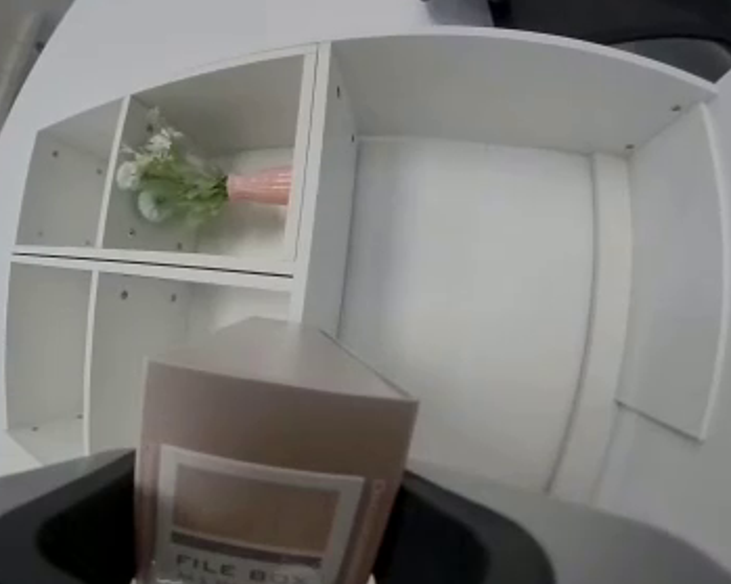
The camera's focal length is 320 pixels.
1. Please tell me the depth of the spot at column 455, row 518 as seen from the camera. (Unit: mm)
55 millimeters
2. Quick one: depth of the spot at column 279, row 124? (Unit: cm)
49.5 centimeters
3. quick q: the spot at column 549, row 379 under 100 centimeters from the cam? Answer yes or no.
yes
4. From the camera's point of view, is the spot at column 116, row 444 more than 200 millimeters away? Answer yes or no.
yes
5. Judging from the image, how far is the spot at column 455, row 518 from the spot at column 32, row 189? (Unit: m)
0.823 meters
